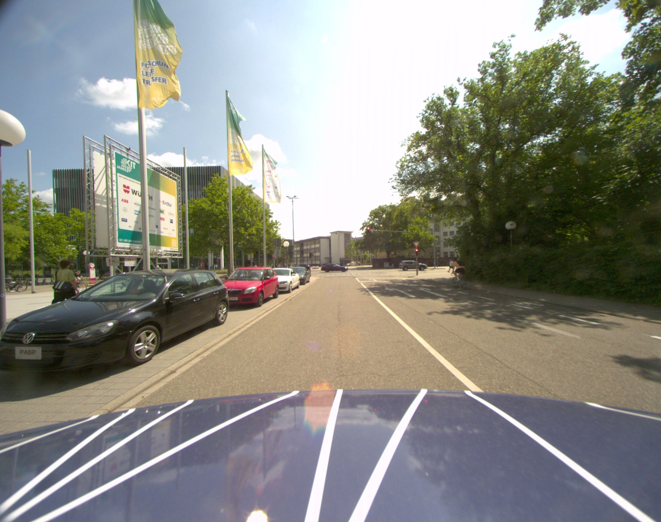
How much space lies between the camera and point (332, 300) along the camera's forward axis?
37.3 ft

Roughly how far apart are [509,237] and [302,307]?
15.1 meters

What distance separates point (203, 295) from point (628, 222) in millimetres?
13409

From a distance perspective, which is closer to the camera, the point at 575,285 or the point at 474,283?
the point at 575,285

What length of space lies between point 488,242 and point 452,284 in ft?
12.2

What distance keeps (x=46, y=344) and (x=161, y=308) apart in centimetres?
142

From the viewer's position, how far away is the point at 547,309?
8172 millimetres

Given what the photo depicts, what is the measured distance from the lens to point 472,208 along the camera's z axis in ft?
65.9

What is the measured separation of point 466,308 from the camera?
28.5 ft

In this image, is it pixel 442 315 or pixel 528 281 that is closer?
pixel 442 315

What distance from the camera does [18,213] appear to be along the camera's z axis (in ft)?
99.5

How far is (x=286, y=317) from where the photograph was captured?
321 inches

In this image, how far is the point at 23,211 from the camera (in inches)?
1309

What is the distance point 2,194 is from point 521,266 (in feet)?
177

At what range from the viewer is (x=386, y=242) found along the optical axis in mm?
57873

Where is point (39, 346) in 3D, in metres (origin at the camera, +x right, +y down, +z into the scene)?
(-3.75, 1.10, 3.35)

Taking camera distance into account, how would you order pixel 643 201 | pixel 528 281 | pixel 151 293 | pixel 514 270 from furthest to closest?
1. pixel 514 270
2. pixel 528 281
3. pixel 643 201
4. pixel 151 293

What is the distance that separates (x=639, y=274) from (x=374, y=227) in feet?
188

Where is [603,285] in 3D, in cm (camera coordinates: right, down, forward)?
(1009, 90, 876)

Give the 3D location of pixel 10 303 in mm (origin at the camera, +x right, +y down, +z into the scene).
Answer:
(-16246, 2194, 13293)

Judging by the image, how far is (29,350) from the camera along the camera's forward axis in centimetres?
326

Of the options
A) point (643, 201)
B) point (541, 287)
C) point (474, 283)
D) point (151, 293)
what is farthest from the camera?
point (474, 283)

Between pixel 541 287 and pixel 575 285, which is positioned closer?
pixel 575 285
